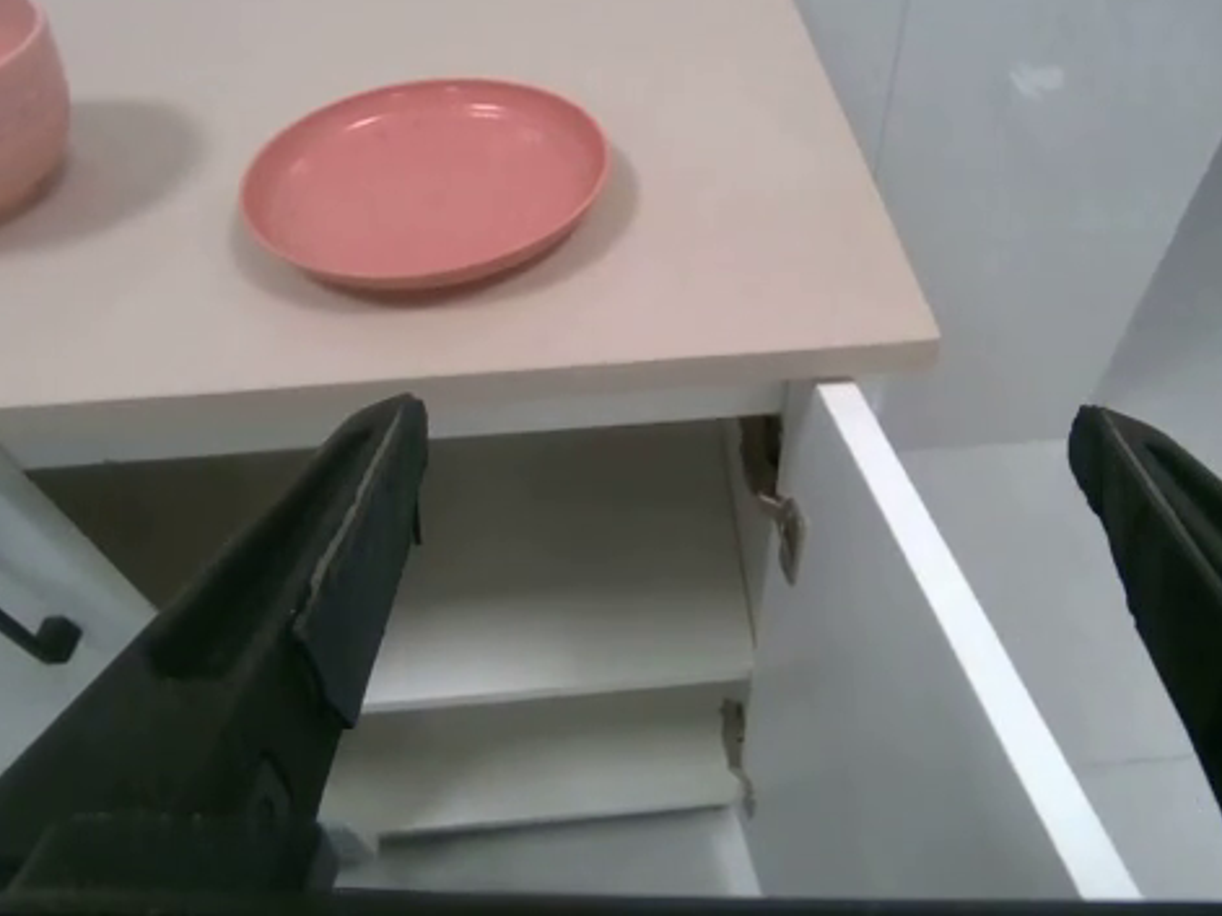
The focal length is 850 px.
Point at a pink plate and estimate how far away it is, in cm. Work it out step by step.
Position in the image: (426, 185)
Endpoints: (247, 220), (606, 148)
Span in pixels = √((606 − 247)² + (220 − 148)²) = 366 px
Real span ≈ 16.3 cm
Distance from the camera = focal length × real span ÷ span in pixels = 850 × 16.3 ÷ 366 = 37.9 cm
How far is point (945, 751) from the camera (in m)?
0.304
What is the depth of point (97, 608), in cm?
44.5
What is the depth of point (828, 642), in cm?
42.2
